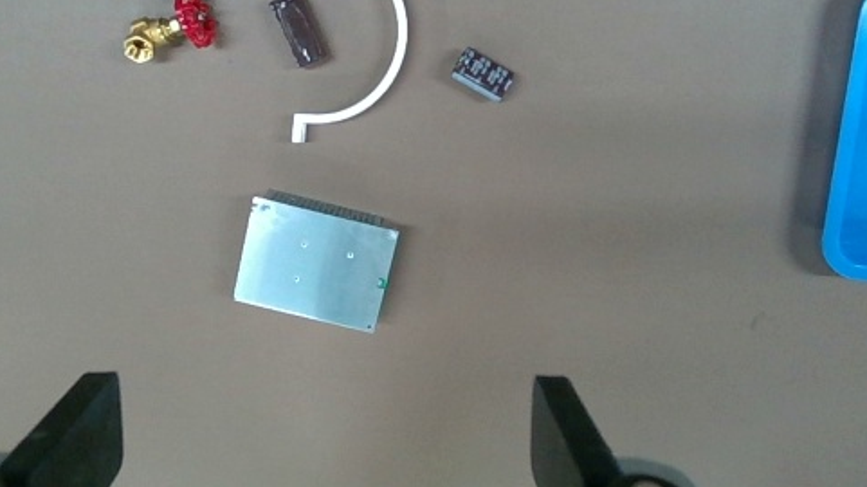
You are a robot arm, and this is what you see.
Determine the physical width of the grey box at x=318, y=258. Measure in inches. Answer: Approx. 5.1 inches
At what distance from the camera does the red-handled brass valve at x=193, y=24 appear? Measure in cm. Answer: Approx. 58.1 centimeters
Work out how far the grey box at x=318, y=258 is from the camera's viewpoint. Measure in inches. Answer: Approx. 24.3 inches
